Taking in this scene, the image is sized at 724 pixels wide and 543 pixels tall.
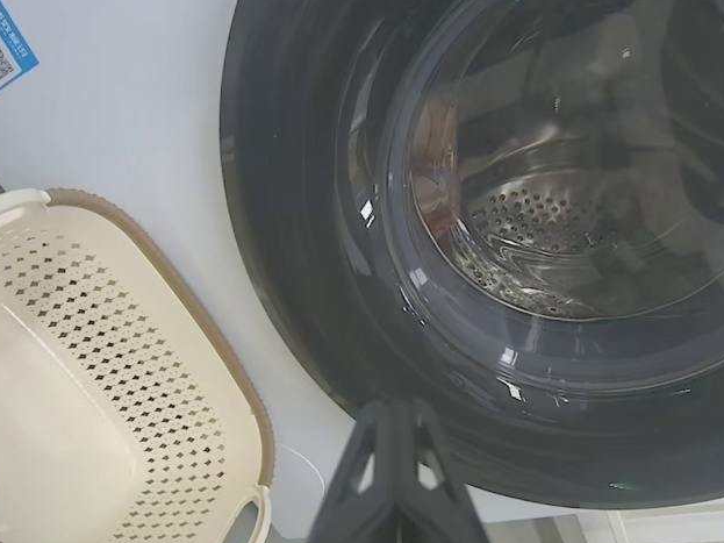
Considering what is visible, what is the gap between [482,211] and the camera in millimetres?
403

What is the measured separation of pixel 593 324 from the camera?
1.362 feet

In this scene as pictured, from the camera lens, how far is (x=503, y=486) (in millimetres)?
427

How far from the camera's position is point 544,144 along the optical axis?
14.48 inches
